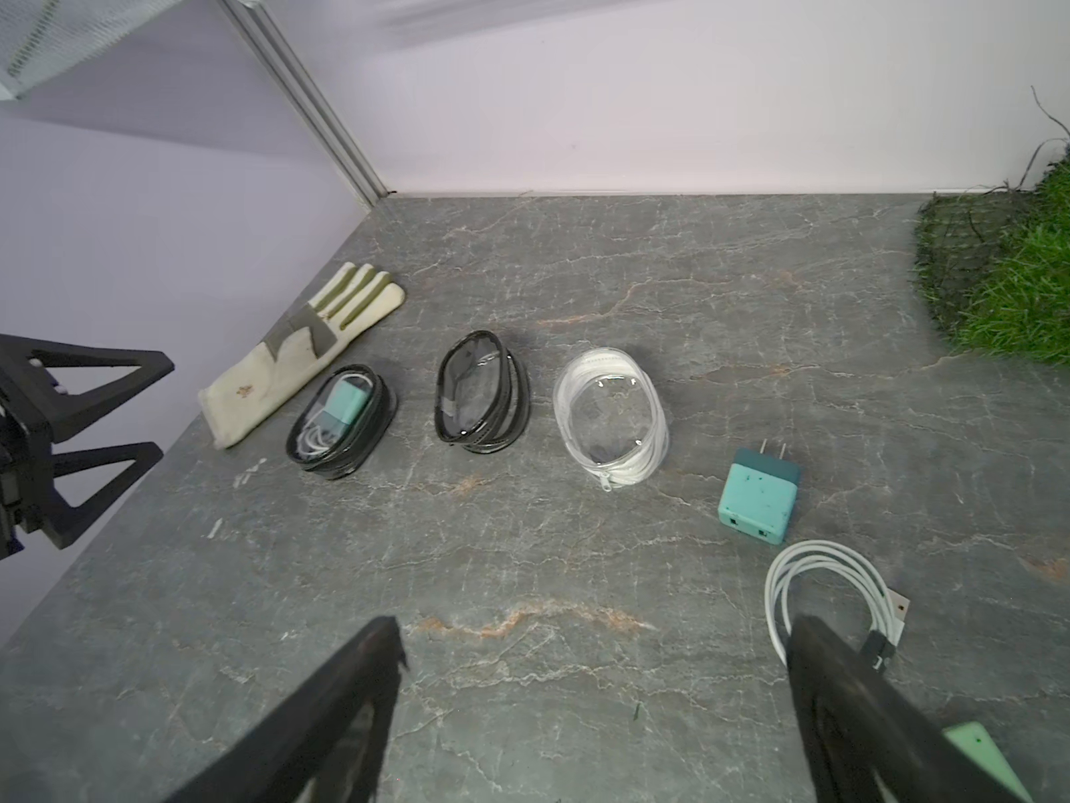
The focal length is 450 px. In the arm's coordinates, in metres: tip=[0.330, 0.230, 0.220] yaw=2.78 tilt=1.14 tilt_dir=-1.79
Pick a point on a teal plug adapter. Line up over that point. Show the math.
Teal plug adapter: pixel (758, 497)
Spot straight below the gripper: (700, 717)
Gap right in the image ≈ 0.053 m
Gap up in the image ≈ 0.106 m
Image right, in the arm's axes = (cos(yaw), sin(yaw)) = (cos(2.78), sin(2.78)) = (-0.935, 0.354)
Image up, in the arm's axes = (-sin(yaw), cos(yaw)) = (-0.354, -0.935)
Move = gap right · image right + gap up · image up = 0.053 · (-0.935, 0.354) + 0.106 · (-0.354, -0.935) = (-0.087, -0.080) m
Target = tip + move = (0.330, 0.230) + (-0.087, -0.080) = (0.243, 0.150) m
Distance to move = √((-0.087)² + (-0.080)²) = 0.118 m
Already lined up (within 0.02 m)? 0.118 ≥ 0.02, so no
